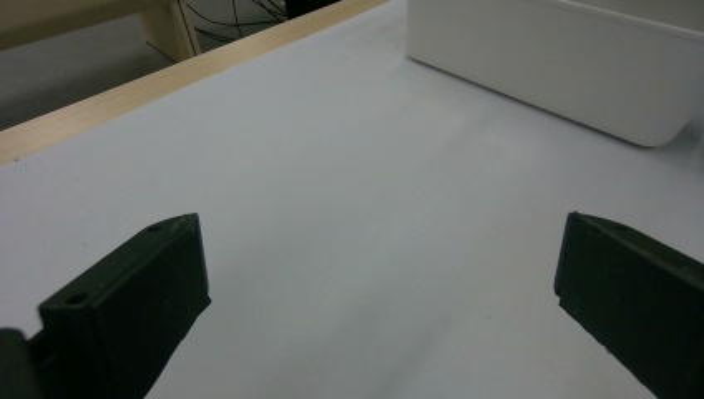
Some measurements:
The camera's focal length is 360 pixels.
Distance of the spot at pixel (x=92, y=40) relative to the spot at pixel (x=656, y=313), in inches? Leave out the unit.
102.8
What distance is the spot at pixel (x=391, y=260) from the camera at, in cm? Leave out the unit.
23.7
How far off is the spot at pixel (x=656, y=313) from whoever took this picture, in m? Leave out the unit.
0.069
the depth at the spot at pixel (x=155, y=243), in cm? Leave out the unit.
7.2
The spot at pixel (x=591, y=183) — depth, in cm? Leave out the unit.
28.2
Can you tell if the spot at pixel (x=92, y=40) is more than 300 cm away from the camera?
No.
